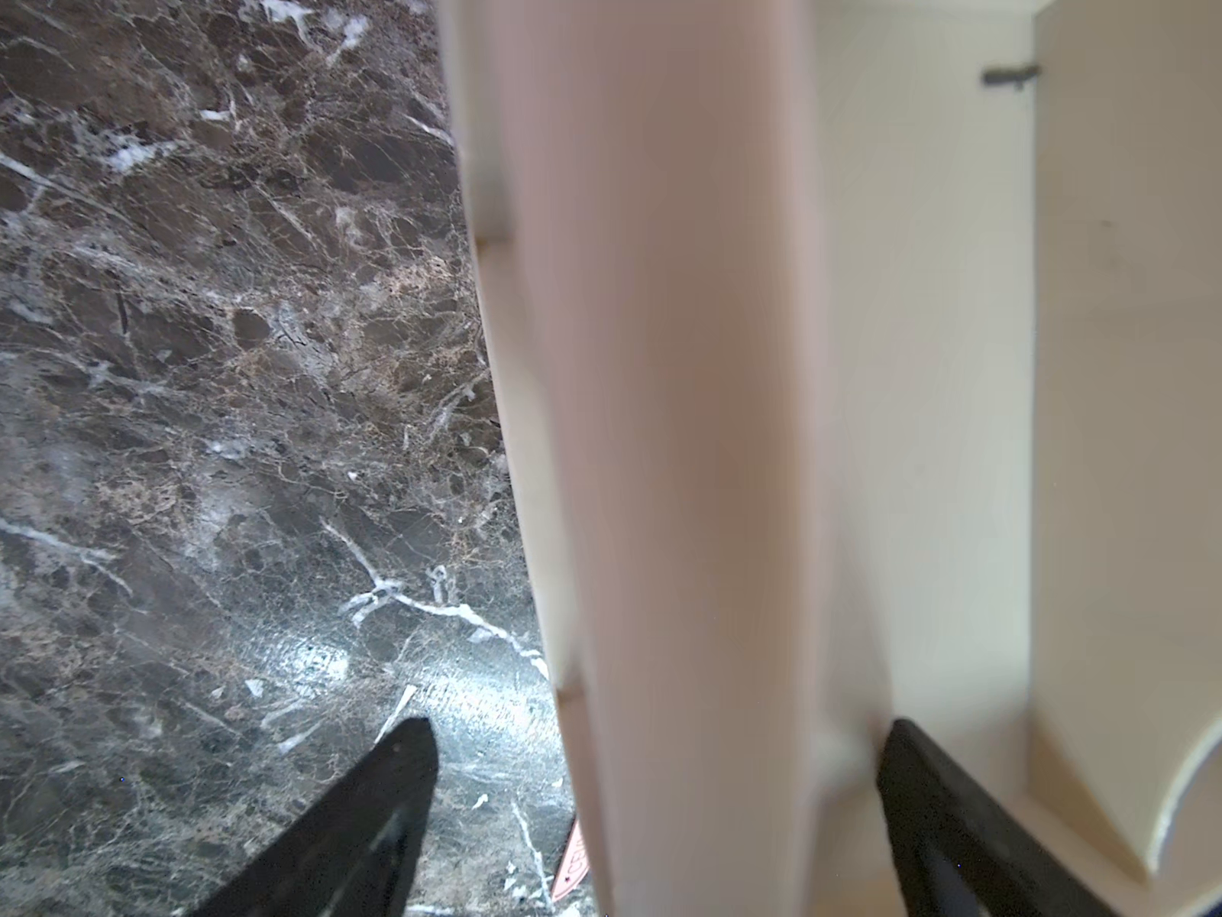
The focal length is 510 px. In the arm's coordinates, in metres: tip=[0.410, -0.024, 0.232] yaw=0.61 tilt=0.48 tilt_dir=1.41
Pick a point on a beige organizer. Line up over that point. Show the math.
Beige organizer: at (1055, 348)
Where the gripper would land: (526, 501)
Gap right in the image ~ 0.069 m
Gap up in the image ~ 0.068 m
Image right, in the arm's axes = (cos(yaw), sin(yaw)) = (cos(0.61), sin(0.61)) = (0.820, 0.573)
Image up, in the arm's axes = (-sin(yaw), cos(yaw)) = (-0.573, 0.820)
Move = gap right * image right + gap up * image up = 0.069 * (0.820, 0.573) + 0.068 * (-0.573, 0.820) = (0.018, 0.095) m
Target = tip + move = (0.410, -0.024) + (0.018, 0.095) = (0.428, 0.071) m
Distance to move = sqrt(0.018**2 + 0.095**2) = 0.097 m
Lined up before moving (within 0.02 m)? 0.097 >= 0.02, so no
